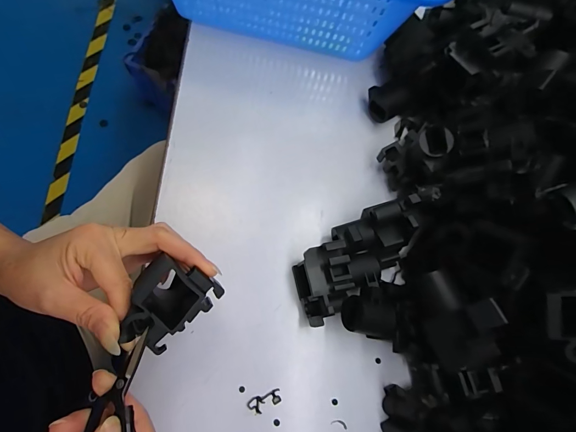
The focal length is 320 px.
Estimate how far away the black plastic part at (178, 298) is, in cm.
21.0
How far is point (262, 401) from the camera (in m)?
0.277
